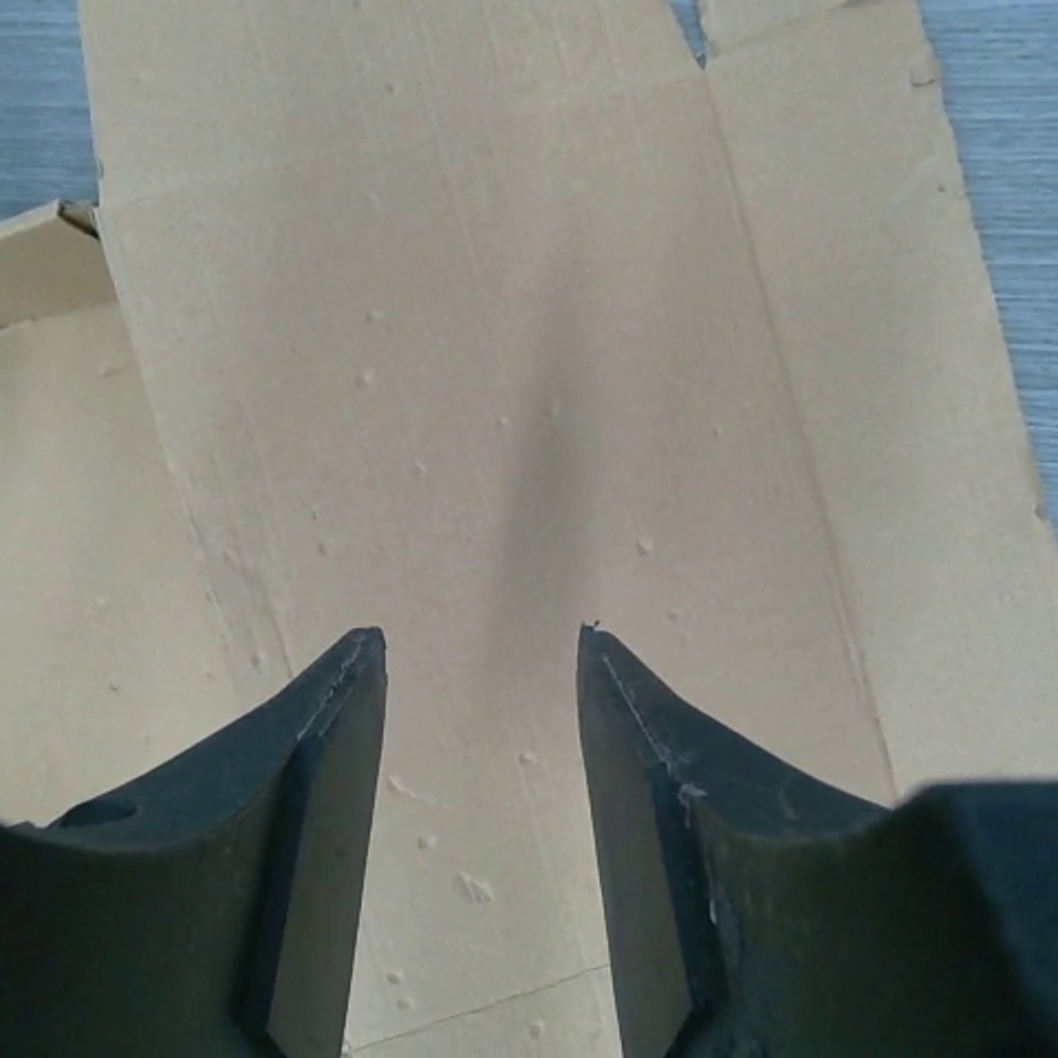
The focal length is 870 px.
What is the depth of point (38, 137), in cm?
30.3
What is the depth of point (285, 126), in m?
0.24
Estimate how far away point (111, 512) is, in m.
0.31
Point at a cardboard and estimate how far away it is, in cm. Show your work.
Position in the image: (653, 391)
Edges: (204, 563), (1005, 360)
Span in the image = √((1005 − 204)² + (563 − 360)²) = 826 px
Real span ≈ 23.7 cm
Distance from the camera = focal length × real span / span in the image = 870 × 23.7 / 826 = 25.0 cm
